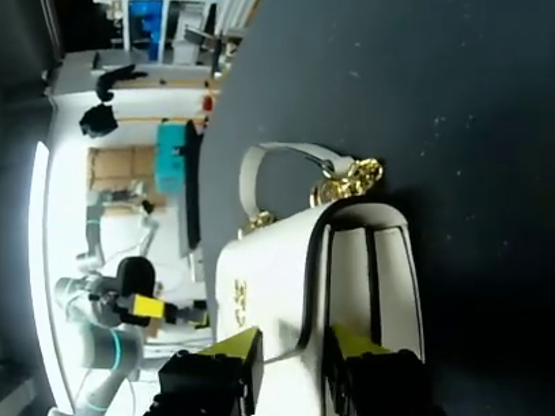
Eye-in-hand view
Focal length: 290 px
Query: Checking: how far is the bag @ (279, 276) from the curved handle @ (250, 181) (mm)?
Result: Roughly 188 millimeters
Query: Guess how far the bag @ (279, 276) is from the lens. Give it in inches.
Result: Roughly 4.9 inches
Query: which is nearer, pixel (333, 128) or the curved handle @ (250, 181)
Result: Pixel (333, 128)
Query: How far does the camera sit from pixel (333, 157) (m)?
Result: Roughly 0.159 meters
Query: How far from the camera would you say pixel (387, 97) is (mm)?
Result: Roughly 127 millimeters
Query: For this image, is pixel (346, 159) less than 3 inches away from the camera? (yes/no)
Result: No
